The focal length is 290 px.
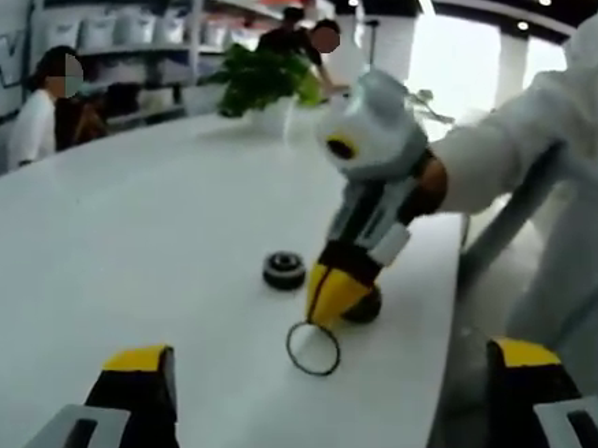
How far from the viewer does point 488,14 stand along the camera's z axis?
313.7cm

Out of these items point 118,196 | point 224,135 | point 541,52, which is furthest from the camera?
point 541,52

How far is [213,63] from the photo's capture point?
2732mm

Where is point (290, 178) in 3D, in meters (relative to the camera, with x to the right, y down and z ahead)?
(-0.017, -0.087, 0.550)

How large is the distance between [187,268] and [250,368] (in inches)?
5.61

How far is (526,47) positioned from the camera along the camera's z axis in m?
3.02

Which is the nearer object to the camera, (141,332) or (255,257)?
(141,332)

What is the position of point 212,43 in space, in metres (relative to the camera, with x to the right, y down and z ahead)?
(-0.858, -1.685, 2.273)

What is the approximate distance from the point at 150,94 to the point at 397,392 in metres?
2.63

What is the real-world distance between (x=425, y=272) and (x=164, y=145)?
2.561 feet

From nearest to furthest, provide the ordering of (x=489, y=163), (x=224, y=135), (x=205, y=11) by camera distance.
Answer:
(x=489, y=163)
(x=224, y=135)
(x=205, y=11)

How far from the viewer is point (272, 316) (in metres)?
0.24

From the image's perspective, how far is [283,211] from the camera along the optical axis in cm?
42.8

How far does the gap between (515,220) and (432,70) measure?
5.08 meters

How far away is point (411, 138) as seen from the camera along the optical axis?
193 mm

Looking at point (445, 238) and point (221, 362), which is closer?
point (221, 362)

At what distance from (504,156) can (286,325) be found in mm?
262

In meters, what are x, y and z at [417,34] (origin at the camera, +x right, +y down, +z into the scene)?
(2.002, -3.312, 3.983)

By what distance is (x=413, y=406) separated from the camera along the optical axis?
0.16 meters

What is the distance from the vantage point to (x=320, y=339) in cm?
22.4

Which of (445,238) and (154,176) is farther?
(154,176)

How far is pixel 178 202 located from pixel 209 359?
300 millimetres

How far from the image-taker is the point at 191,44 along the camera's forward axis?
1.98 m
